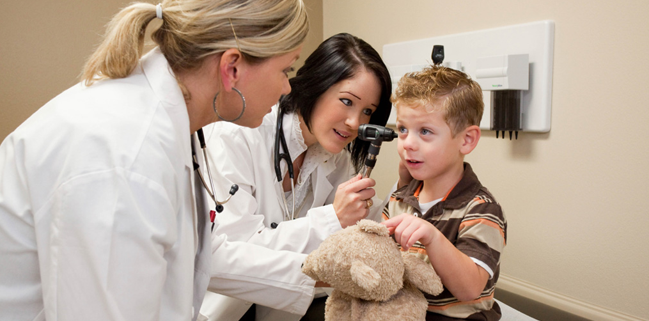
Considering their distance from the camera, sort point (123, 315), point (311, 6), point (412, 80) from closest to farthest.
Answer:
point (123, 315), point (412, 80), point (311, 6)

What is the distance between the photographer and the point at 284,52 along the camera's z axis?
955 millimetres

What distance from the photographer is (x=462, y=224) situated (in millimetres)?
1058

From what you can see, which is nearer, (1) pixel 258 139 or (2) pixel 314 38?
(1) pixel 258 139

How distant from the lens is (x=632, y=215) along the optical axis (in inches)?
52.4

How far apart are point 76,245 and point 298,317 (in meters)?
0.86

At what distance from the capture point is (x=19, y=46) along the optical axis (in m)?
1.80

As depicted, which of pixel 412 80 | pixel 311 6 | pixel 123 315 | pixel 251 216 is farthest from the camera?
pixel 311 6

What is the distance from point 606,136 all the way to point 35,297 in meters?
1.45

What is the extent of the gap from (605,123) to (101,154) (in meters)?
1.33

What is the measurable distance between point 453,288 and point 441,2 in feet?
4.12

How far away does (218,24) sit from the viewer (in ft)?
2.90

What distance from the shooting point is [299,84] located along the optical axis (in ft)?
5.24

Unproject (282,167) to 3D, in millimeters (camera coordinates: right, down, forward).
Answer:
(-141, 25, 1566)

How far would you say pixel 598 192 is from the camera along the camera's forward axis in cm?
140

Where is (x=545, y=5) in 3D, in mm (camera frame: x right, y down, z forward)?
(702, -492, 1475)

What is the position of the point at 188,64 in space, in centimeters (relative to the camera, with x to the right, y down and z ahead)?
(-27, -19, 93)

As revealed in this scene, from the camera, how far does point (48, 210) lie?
71 cm

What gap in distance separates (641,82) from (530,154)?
1.29 feet

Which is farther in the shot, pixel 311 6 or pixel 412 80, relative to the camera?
pixel 311 6

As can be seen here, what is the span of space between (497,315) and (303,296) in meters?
0.49

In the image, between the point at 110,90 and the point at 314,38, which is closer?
the point at 110,90

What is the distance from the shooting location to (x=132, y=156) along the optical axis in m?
0.72
